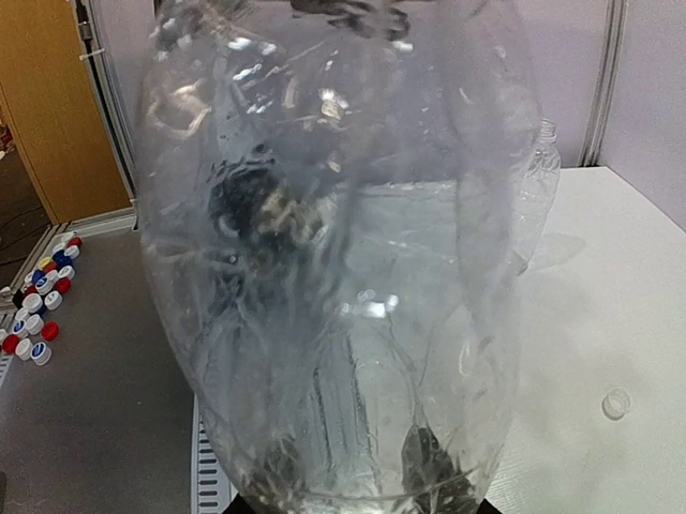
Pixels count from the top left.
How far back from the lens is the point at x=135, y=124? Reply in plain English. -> The point at x=135, y=124 appears at a camera distance of 21.4 inches.
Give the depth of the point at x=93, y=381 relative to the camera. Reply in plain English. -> The camera sees the point at x=93, y=381 at a depth of 14.6 inches.
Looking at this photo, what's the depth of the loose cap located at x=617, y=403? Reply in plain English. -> Judging by eye, the loose cap located at x=617, y=403 is 11.5 inches from the camera.
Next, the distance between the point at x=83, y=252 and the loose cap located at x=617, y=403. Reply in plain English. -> Between the point at x=83, y=252 and the loose cap located at x=617, y=403, the distance is 33.2 inches.
